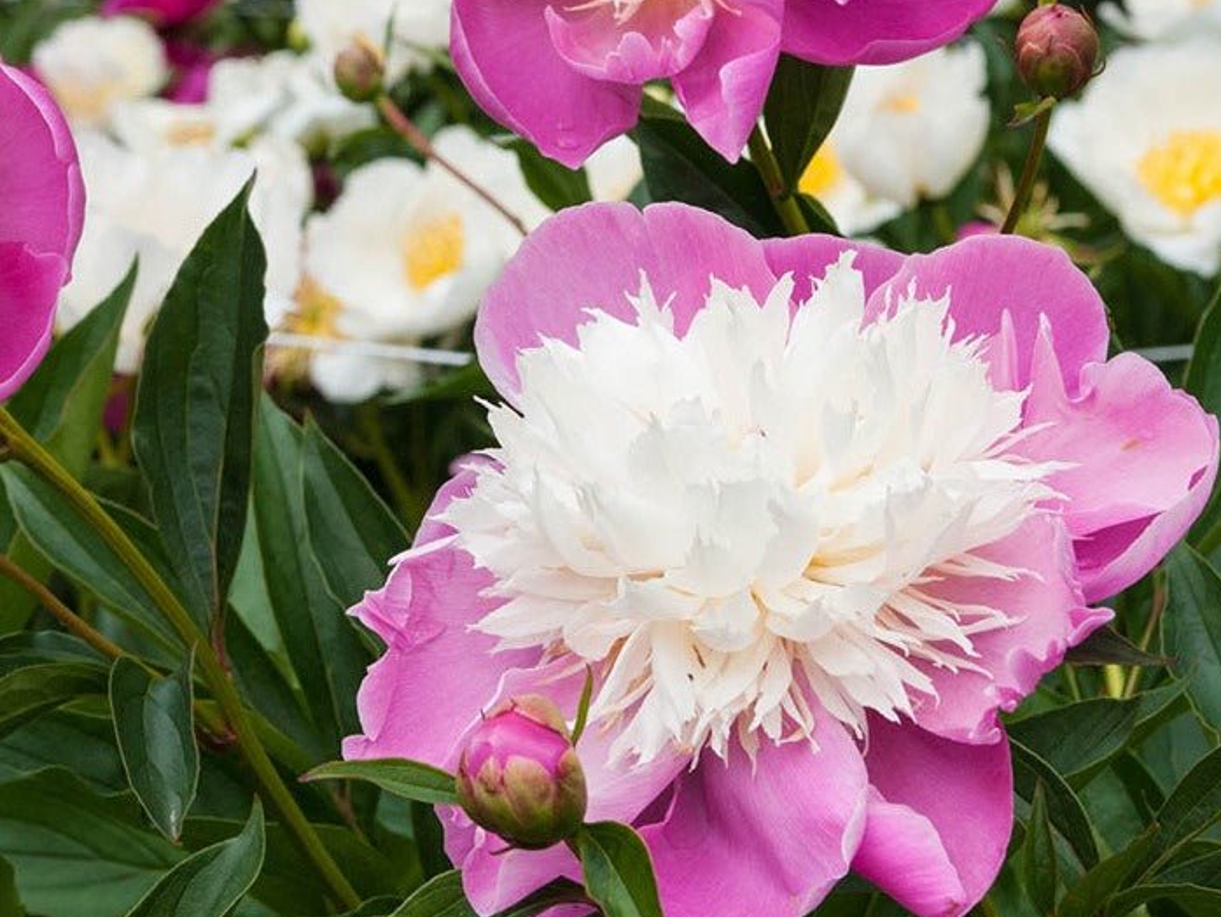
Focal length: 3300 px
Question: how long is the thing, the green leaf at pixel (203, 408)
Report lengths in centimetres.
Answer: close to 10.7 cm

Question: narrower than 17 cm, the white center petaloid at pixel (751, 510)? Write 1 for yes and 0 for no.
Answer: 1

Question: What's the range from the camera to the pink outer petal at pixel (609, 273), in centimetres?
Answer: Its depth is about 71.1 cm.

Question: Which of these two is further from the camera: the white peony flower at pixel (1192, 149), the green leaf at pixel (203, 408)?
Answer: the white peony flower

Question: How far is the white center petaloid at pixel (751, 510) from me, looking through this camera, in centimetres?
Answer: It's 64.9 cm away.

